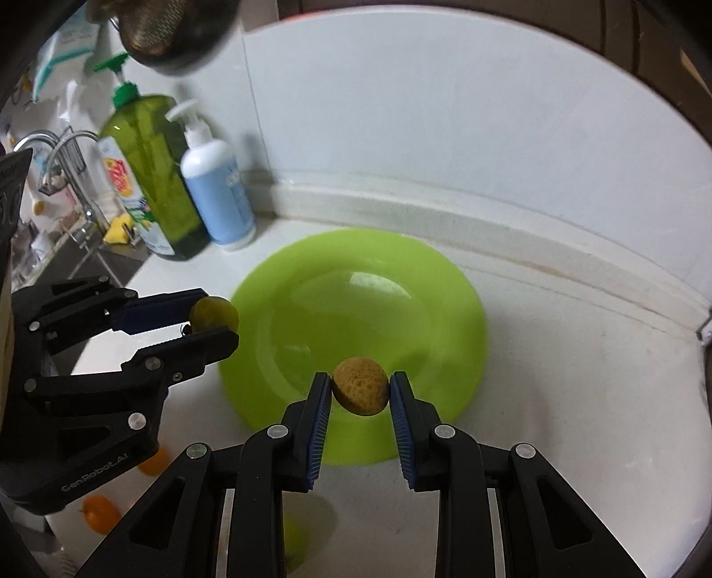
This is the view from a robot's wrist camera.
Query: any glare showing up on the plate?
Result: Yes, there's a soft bright reflection on the plate's surface toward the back.
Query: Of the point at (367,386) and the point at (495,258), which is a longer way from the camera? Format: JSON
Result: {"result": "point at (495,258)"}
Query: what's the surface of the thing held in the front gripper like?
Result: It looks rough and pitted, with small darker spots on brown.
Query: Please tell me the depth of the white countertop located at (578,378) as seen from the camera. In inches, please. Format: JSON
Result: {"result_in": 7.4}
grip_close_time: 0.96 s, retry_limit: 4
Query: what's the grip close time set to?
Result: 0.96 s
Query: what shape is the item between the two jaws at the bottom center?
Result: roughly round, like a ball
